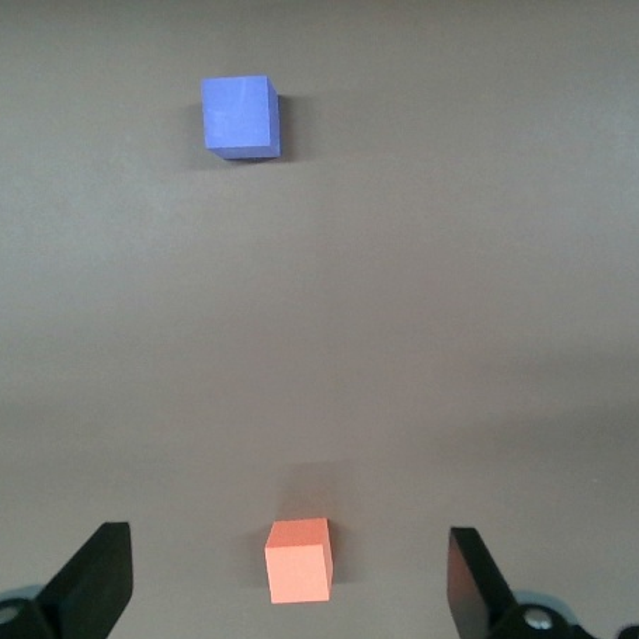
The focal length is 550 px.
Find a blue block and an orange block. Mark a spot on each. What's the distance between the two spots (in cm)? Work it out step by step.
Blue block: pixel (240, 120), depth ≈ 48.2 cm
Orange block: pixel (297, 548), depth ≈ 55.4 cm
Gap across the image ≈ 41.1 cm
Depth gap = 55.4 - 48.2 = 7.2 cm
Distance = √(gap across the image² + depth gap²) = √(41.1² + 7.2²) = 41.7 cm
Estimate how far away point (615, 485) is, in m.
0.584
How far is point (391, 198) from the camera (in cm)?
54.5
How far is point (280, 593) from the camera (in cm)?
56.1
